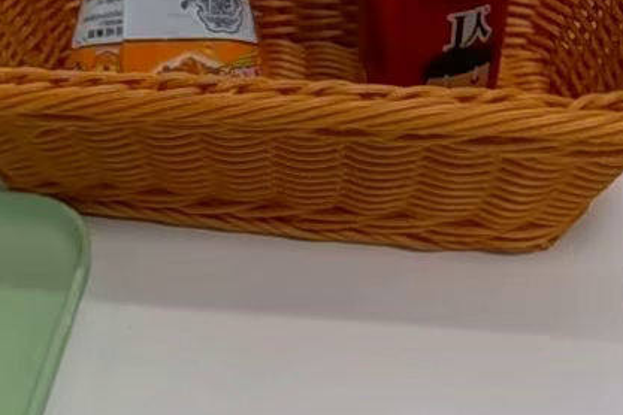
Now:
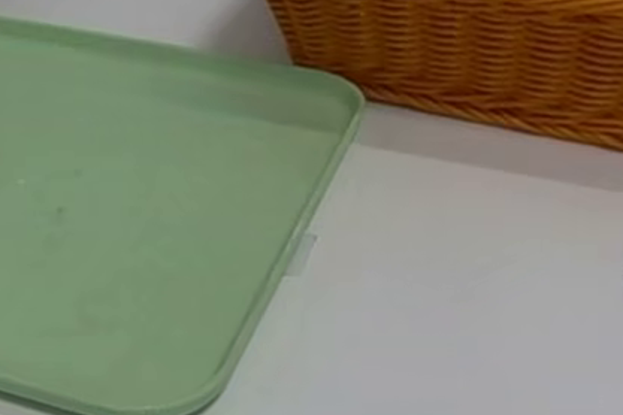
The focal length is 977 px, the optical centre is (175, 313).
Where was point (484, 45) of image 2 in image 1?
[227, 160]
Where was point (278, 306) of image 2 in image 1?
out of view
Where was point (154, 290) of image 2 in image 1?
out of view
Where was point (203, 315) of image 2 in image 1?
out of view
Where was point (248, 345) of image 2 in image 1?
out of view
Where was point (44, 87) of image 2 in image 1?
out of view
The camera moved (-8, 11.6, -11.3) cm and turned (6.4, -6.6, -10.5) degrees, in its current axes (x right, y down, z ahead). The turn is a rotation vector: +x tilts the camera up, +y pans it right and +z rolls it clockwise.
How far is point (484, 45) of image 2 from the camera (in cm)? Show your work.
Match in image 1: (227, 160)
Lens distortion: small
With the camera's turn undone = (227, 160) rotated by (-6.4, 6.6, 10.5) degrees = (357, 291)
Shift in y = 291 - 45 = 246 px
Pixels from centre = 291 - 313 = -22 px
Depth = (focal length × move down - pixels from centre × move ahead) / shift = (977 × 11.6 - (-22) × (-11.3)) / 246 = (11333.2 - 248.6) / 246 = 11084.6 / 246 = 45.1 cm
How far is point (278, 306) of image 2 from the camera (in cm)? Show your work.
Match in image 1: out of view, so can't triangulate
Estimated depth ≈ 38.5 cm
